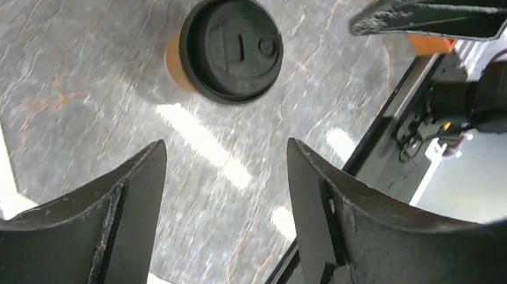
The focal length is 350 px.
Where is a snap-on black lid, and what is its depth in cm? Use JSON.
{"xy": [230, 46], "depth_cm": 26.0}
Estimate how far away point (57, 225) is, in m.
0.06
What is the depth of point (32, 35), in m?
0.29
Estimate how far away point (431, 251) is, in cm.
4.6
